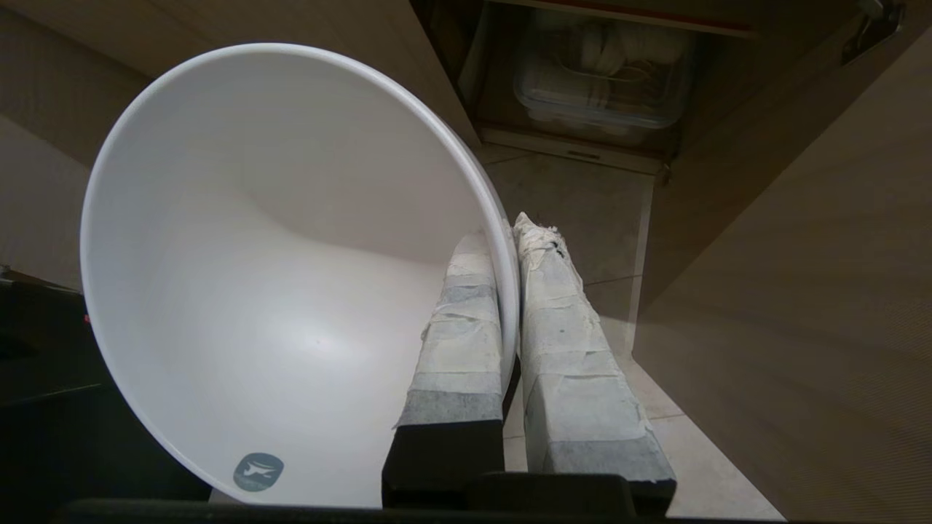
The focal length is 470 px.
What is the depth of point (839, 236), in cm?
35.8
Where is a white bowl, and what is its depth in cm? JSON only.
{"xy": [277, 291], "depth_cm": 16.8}
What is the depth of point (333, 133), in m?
0.141
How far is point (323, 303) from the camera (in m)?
0.173
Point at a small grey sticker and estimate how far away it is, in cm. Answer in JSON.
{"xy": [258, 472], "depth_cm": 13.7}
